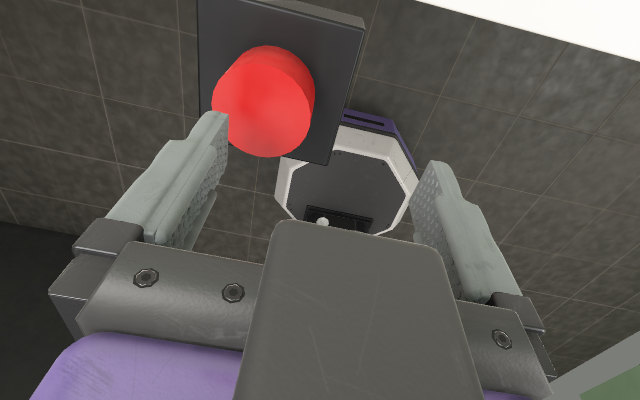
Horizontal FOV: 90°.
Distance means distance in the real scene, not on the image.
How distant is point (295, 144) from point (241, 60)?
0.164 ft

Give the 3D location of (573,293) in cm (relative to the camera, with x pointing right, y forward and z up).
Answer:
(139.6, 176.9, -51.5)

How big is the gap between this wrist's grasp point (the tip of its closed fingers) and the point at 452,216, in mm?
64

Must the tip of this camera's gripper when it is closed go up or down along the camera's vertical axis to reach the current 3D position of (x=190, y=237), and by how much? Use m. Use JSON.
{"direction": "down", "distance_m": 0.032}

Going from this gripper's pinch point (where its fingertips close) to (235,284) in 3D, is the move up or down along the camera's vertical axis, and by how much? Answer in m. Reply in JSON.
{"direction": "down", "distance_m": 0.037}

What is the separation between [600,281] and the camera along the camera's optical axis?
1.692 meters

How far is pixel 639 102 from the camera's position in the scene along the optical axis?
1.095 metres

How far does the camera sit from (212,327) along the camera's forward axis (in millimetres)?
61

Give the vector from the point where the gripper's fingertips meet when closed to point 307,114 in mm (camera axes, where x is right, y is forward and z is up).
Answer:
(-10, 10, 26)

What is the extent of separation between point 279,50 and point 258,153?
5.7cm

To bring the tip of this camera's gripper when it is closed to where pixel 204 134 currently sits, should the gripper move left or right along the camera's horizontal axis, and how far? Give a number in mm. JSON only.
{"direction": "left", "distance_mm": 48}

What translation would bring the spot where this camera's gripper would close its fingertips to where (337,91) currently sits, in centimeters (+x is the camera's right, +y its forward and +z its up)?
(0.7, 3.4, 4.6)

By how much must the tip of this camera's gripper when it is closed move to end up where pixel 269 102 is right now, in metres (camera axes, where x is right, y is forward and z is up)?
(-0.029, 0.007, 0.031)

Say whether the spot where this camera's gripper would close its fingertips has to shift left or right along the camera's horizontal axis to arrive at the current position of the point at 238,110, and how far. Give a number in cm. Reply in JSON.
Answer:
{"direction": "left", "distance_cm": 4.6}

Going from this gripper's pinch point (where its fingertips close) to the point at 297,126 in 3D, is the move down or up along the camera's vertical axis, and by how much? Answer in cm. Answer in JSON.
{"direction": "up", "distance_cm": 2.0}

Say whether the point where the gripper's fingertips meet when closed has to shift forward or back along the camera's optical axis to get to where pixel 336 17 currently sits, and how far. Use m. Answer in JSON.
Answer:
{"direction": "forward", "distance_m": 0.019}

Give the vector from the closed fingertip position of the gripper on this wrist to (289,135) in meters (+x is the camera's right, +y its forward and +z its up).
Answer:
(-0.020, 0.018, 0.016)

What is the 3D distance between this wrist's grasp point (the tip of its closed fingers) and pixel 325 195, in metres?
0.960

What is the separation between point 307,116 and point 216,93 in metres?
0.047

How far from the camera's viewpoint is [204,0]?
165 mm
